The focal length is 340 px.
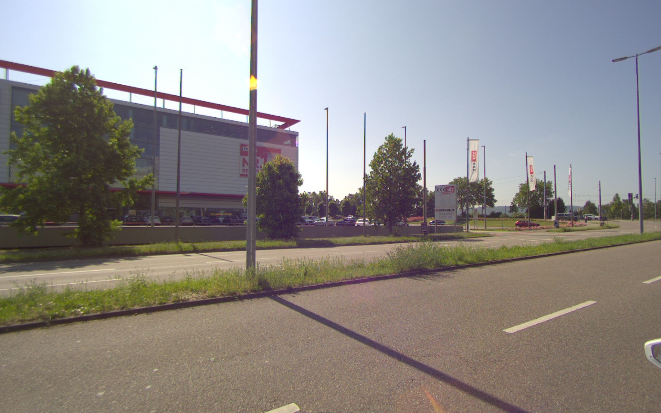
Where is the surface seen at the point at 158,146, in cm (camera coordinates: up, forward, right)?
(1330, 7534, -3870)

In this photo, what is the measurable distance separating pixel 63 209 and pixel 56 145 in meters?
4.16

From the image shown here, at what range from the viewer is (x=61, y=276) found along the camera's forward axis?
9.12 meters

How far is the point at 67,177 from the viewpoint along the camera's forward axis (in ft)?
67.6

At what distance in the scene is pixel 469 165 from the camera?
4171 cm

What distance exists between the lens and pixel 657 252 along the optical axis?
12.9 meters

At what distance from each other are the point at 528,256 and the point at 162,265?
40.3 ft

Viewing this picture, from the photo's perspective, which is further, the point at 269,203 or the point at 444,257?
the point at 269,203

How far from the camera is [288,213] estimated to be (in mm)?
26933

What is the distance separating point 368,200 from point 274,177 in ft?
43.6

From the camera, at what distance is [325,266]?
7.69 m

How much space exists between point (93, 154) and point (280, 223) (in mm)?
12937

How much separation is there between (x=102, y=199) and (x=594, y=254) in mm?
24964

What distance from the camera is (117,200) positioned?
21738 mm

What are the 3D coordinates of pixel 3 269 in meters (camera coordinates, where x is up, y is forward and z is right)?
(-1.86, 10.74, -10.44)

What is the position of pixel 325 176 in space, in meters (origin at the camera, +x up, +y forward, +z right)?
(3.52, 38.16, -0.90)

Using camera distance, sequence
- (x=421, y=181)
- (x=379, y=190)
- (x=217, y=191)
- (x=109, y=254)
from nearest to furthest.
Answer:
1. (x=109, y=254)
2. (x=379, y=190)
3. (x=421, y=181)
4. (x=217, y=191)

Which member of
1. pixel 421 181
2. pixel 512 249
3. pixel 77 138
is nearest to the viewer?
pixel 512 249

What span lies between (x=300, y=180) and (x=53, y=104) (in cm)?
1626

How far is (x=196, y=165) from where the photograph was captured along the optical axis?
3141 inches

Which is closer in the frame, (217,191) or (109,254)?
(109,254)

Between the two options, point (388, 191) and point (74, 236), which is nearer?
point (74, 236)

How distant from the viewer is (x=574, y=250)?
13.1 meters
